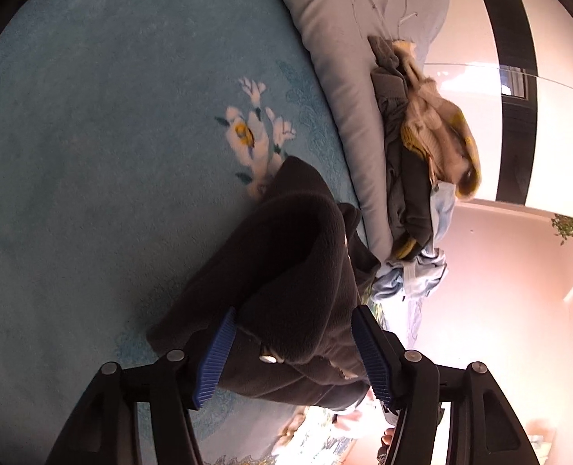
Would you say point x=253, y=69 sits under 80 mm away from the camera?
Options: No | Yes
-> No
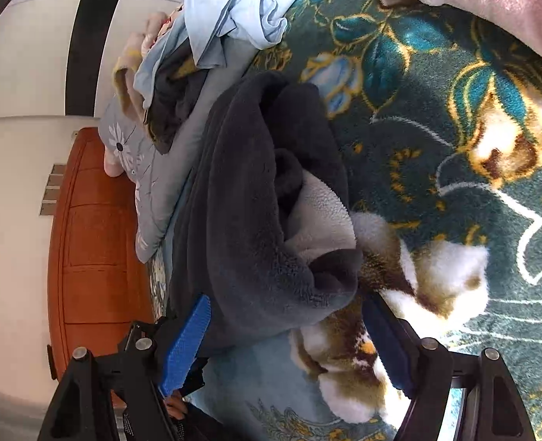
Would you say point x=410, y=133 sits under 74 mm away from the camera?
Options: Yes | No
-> No
